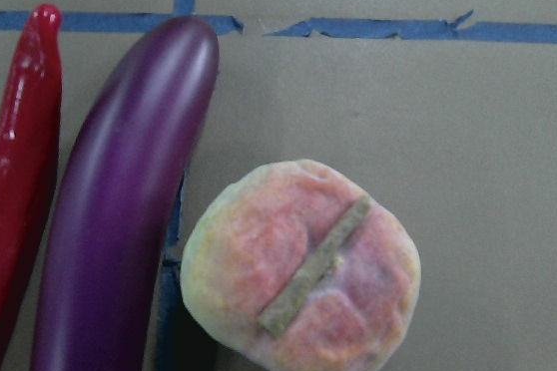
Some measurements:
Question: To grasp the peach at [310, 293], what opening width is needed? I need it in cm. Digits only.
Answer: 7.3

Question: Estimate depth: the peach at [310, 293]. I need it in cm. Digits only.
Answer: 13.5

